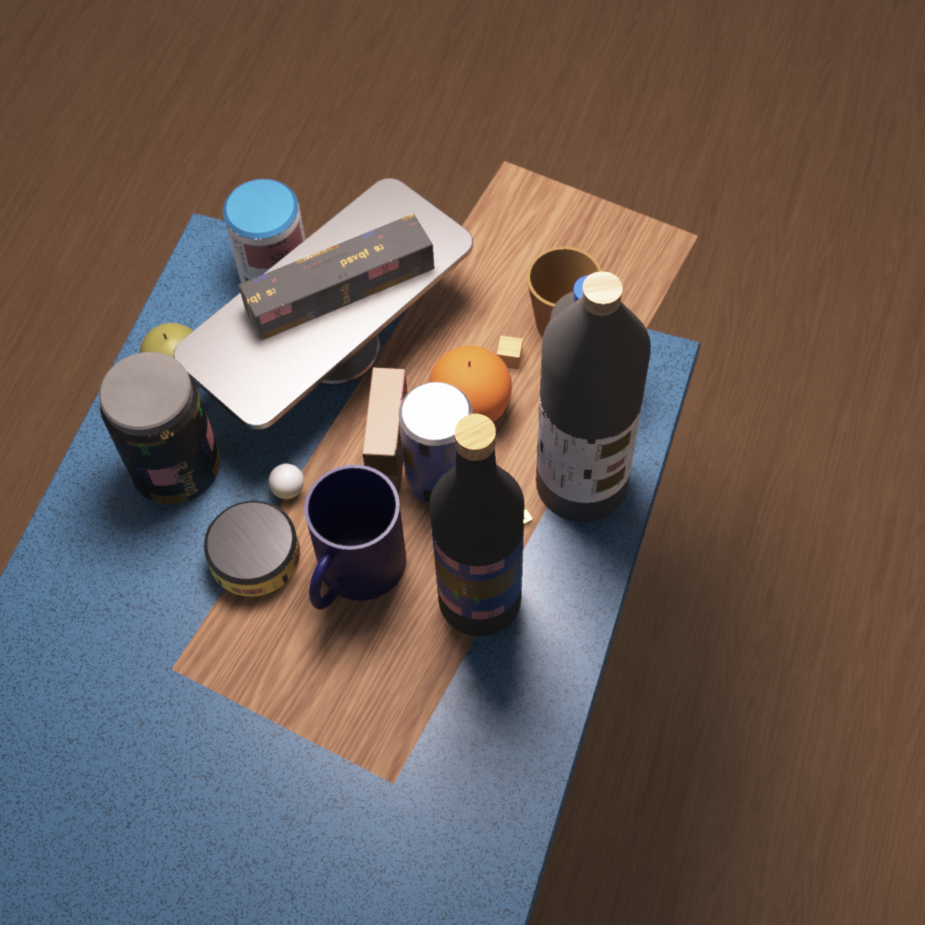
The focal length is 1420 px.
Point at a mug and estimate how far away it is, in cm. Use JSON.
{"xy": [354, 521], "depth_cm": 132.9}
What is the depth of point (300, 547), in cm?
131.9
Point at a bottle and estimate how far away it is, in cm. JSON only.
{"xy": [590, 401], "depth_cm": 114.2}
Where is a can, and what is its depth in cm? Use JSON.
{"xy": [252, 548], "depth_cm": 128.6}
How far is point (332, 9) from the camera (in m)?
2.826
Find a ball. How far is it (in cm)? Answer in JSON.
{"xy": [286, 481], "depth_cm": 132.3}
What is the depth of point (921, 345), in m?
2.409
